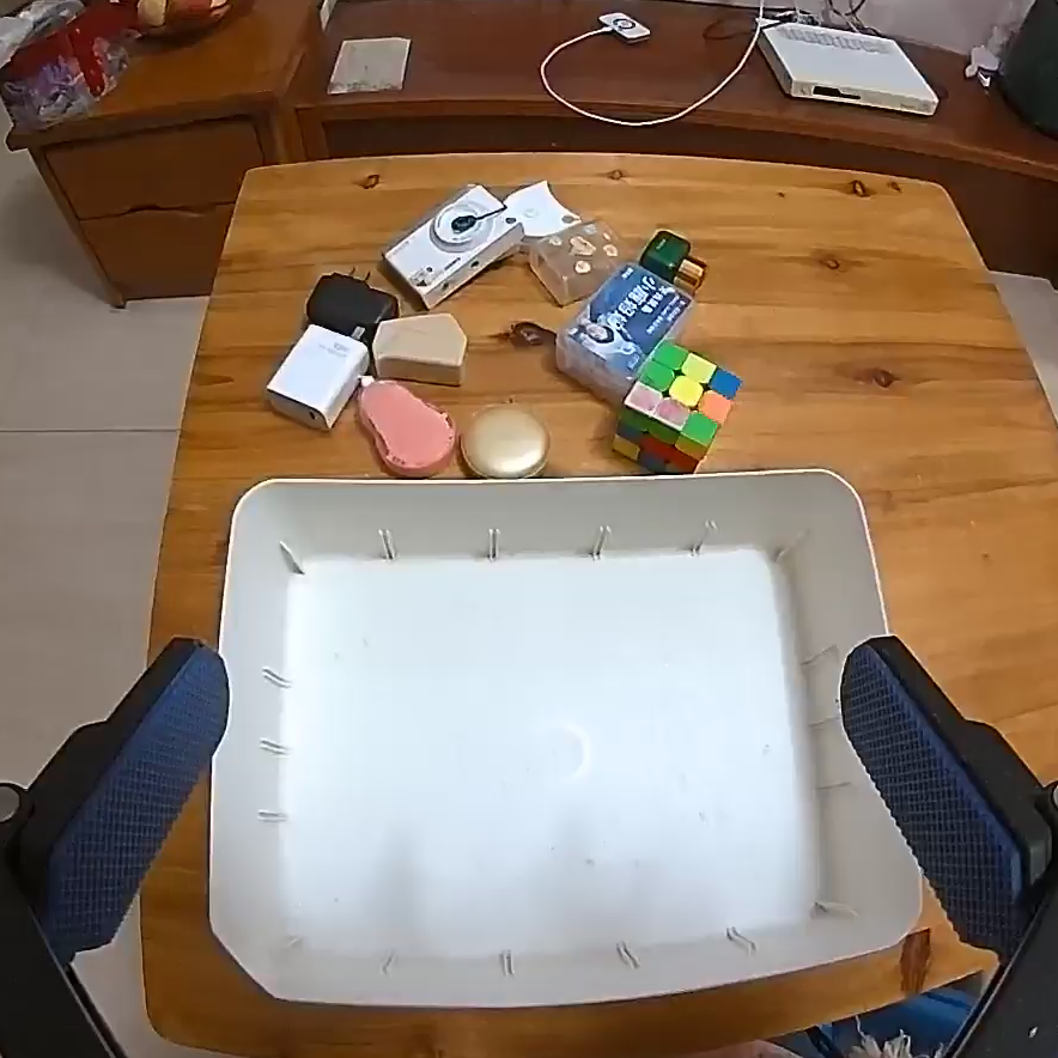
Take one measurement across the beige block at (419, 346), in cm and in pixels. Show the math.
Actual span ≈ 5.9 cm
Edges: (373, 342), (466, 352)
Apparent span = √((466 - 373)² + (352 - 342)²) = 94 px
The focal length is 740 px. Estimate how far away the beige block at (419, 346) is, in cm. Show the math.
Depth = focal length × actual span / apparent span = 740 × 5.9 / 94 = 46.4 cm
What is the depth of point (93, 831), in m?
0.068
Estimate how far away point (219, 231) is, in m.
1.163
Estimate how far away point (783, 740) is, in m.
0.361
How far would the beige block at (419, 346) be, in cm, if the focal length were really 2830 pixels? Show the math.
Depth = focal length × actual span / apparent span = 2830 × 5.9 / 94 = 177.6 cm
